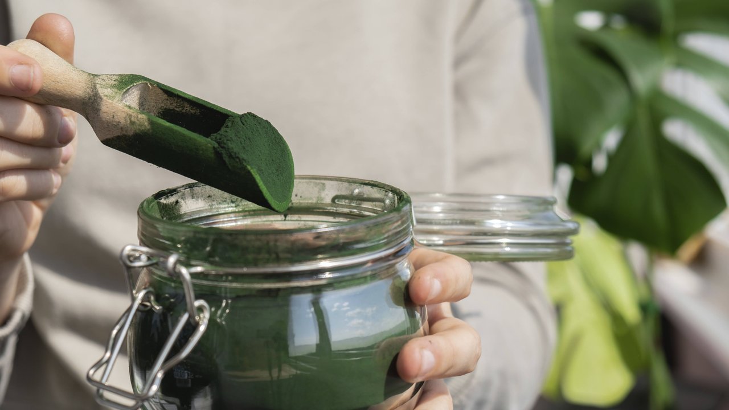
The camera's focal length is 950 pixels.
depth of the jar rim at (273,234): 28.9 centimeters
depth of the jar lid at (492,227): 37.7 centimeters
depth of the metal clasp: 29.7 centimeters
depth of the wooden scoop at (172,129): 30.8 centimeters
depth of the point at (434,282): 32.2 centimeters
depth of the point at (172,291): 30.1 centimeters
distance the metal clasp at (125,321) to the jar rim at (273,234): 5.5 centimeters
